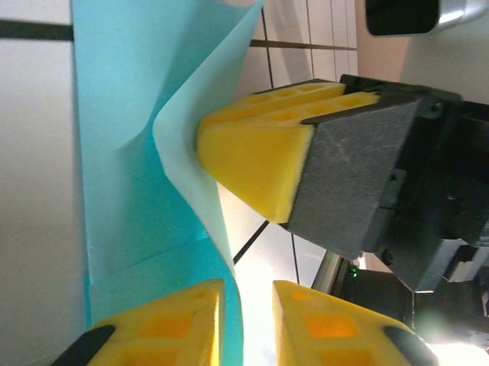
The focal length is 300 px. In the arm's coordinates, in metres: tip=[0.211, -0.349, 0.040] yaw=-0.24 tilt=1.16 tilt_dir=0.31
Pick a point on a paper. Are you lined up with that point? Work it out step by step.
Paper: pixel (163, 59)
Spot straight below the gripper: (174, 282)
Offset right in the image: about -0.006 m
Offset up in the image: about 0.078 m
Image right, in the arm's axes = (cos(yaw), sin(yaw)) = (cos(-0.24), sin(-0.24)) = (0.971, -0.238)
Image up, in the arm's axes = (-sin(yaw), cos(yaw)) = (0.238, 0.971)
Move = offset right * image right + offset up * image up = -0.006 * (0.971, -0.238) + 0.078 * (0.238, 0.971) = (0.013, 0.077) m
Target = tip + move = (0.211, -0.349) + (0.013, 0.077) = (0.224, -0.272) m
Distance to move = sqrt(0.013^2 + 0.077^2) = 0.078 m
Lined up (within 0.02 m)? 0.078 >= 0.02, so no
